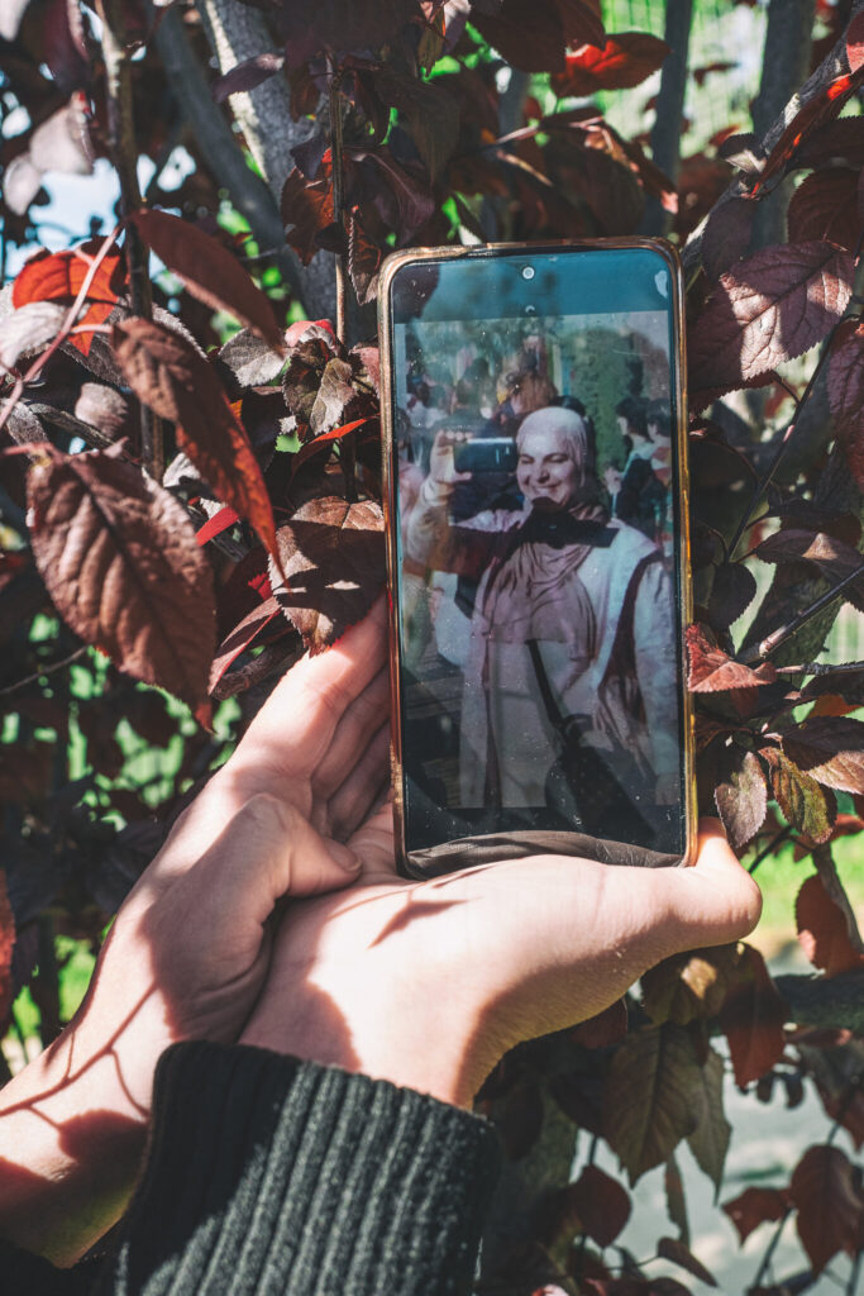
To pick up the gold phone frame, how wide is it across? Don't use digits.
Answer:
three inches
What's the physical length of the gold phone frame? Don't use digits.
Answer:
six inches
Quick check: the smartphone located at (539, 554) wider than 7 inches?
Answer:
no
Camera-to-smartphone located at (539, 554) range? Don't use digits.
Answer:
fifteen inches
